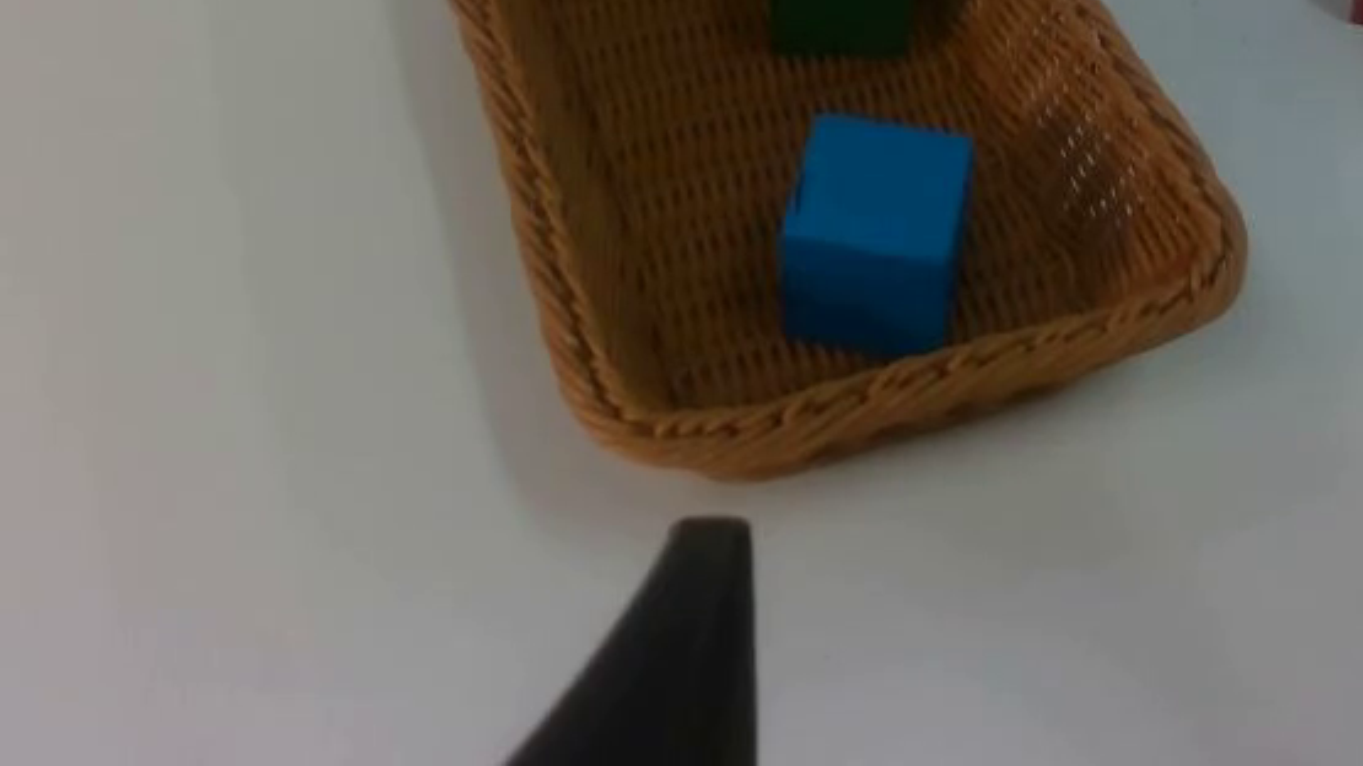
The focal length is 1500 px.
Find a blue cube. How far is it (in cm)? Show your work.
Location: (870, 232)
Edges: (851, 347), (891, 124)
Span in pixels = √((891 − 851)² + (347 − 124)²) = 227 px
Actual span ≈ 6.8 cm
Depth = focal length × actual span / span in pixels = 1500 × 6.8 / 227 = 44.9 cm
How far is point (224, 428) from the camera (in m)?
0.456
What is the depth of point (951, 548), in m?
0.430
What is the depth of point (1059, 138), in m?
0.490
